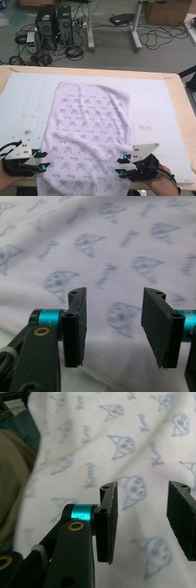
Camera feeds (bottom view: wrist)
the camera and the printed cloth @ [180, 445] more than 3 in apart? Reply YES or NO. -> YES
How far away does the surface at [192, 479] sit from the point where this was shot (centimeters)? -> 13.7 cm
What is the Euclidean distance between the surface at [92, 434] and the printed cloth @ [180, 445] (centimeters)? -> 8.7 cm
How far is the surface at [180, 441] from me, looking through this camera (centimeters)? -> 15.7 cm
